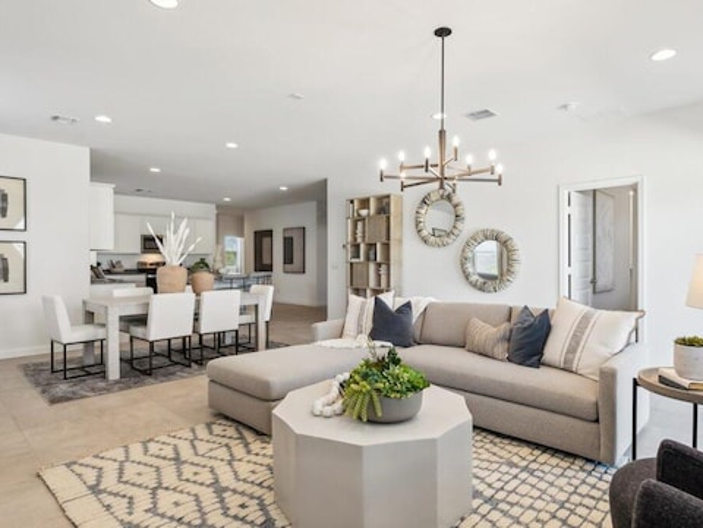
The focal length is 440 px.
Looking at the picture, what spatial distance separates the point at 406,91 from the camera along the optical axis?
3.81 meters

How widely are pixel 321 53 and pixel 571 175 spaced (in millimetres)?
3311

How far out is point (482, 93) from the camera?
12.5 ft

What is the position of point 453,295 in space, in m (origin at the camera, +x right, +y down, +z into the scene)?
(1.42, 0.44, 6.09)

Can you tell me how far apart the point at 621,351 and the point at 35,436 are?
396 cm

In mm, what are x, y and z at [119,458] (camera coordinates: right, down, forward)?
(-1396, 1173, 2753)

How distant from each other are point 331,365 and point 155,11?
8.33 feet

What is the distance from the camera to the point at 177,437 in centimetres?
306

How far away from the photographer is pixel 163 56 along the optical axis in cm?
322

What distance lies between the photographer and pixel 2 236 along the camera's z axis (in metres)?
5.35

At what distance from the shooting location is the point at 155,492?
7.76ft

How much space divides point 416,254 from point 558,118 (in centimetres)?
271

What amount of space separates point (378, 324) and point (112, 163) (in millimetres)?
5120

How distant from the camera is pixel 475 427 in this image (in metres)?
3.10

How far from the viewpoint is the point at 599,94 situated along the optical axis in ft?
12.5

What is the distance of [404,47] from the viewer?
300 cm

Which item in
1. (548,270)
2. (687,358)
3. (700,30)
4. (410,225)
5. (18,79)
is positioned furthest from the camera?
(410,225)

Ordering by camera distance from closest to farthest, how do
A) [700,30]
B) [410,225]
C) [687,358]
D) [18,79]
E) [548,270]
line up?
[687,358] → [700,30] → [18,79] → [548,270] → [410,225]

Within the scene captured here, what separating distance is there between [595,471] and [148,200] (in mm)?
10156

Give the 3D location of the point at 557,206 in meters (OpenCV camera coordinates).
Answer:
(2.41, -0.68, 5.06)

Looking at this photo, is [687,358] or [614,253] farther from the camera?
[614,253]

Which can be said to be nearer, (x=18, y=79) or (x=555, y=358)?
(x=555, y=358)

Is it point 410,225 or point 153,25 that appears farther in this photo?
point 410,225
